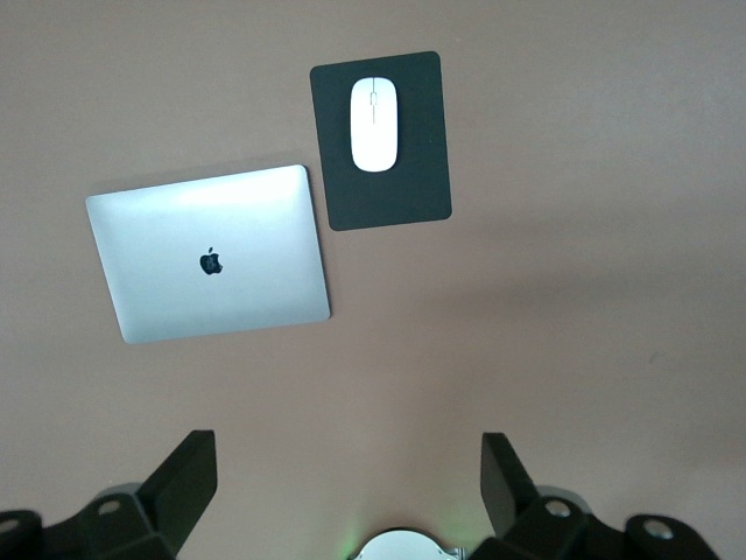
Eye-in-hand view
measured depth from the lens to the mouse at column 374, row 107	55 cm.
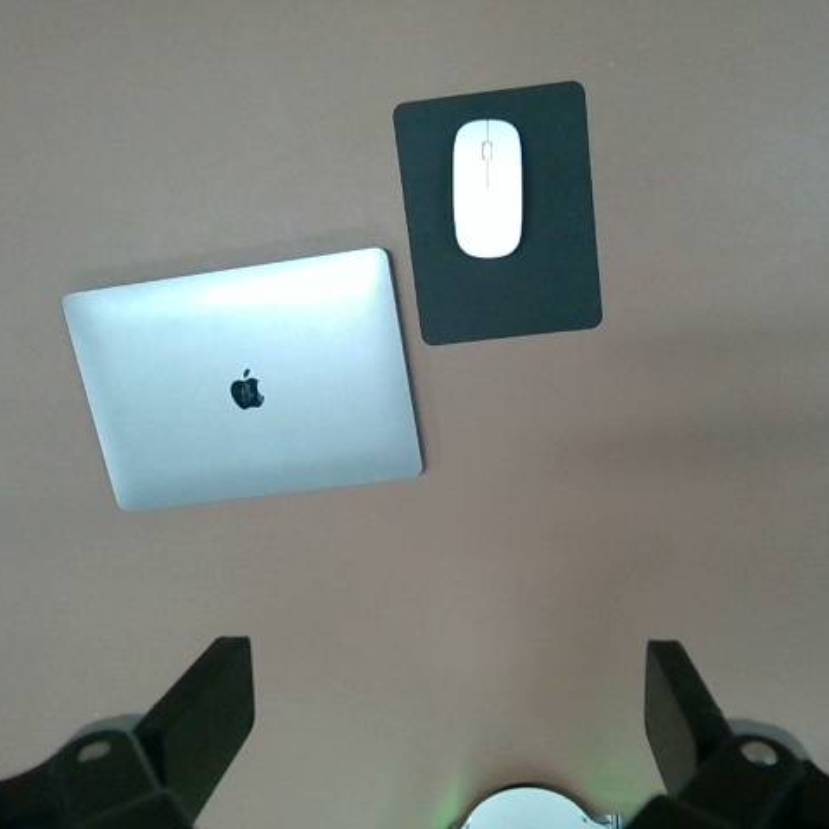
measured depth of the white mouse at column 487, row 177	56 cm.
